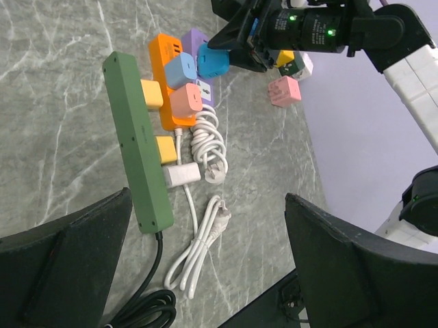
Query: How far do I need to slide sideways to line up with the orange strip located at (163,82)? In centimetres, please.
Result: 8.6 cm left or so.
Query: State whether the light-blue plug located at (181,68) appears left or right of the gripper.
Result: Left, no doubt.
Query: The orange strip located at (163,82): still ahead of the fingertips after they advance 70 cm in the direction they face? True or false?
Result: False.
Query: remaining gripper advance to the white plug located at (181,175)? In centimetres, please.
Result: 14.7 cm forward.
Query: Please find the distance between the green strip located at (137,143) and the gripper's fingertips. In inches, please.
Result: Distance is 8.9 in.
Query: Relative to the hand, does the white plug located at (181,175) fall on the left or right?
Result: Left, no doubt.
